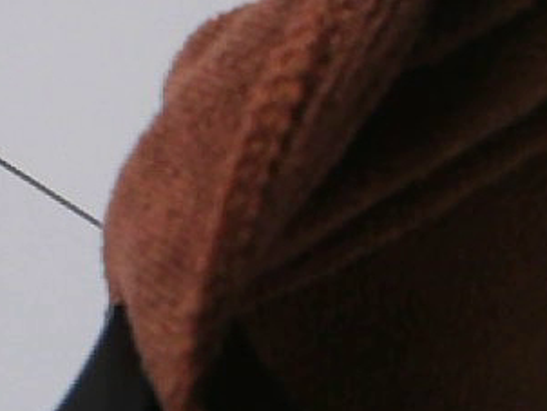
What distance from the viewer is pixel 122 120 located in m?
0.55

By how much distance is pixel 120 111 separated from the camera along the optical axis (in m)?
0.55

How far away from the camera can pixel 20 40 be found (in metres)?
0.53

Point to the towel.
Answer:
(459, 210)

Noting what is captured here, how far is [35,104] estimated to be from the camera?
1.771ft

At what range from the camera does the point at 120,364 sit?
0.10 meters

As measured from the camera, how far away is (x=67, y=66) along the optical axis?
0.54 metres

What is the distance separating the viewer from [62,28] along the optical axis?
1.729 feet

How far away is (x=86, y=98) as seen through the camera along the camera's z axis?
54.4cm
